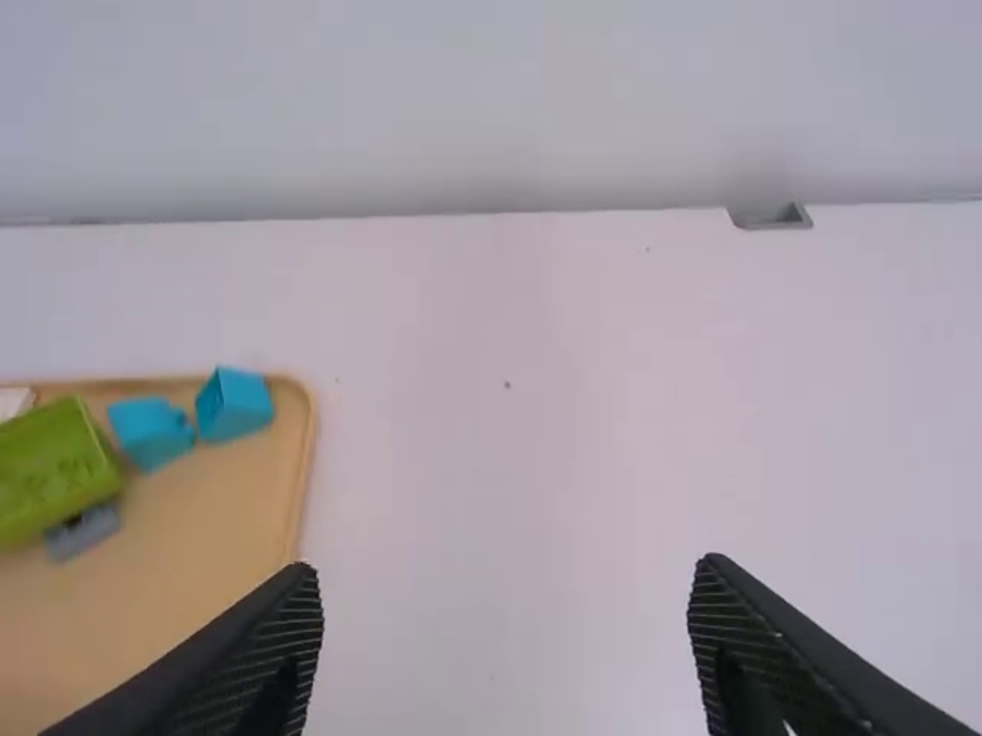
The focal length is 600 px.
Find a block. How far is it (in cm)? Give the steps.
Position in the image: (233, 405)
Endpoints: (196, 408), (271, 397)
Size in pixels = sqrt((271 - 196)^2 + (408 - 397)^2) = 76 px
Actual size ≈ 4.3 cm
Depth = focal length * actual size / size in pixels = 600 * 4.3 / 76 = 33.9 cm
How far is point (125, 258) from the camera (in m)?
0.465
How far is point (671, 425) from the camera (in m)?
0.369
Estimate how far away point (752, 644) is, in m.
0.072
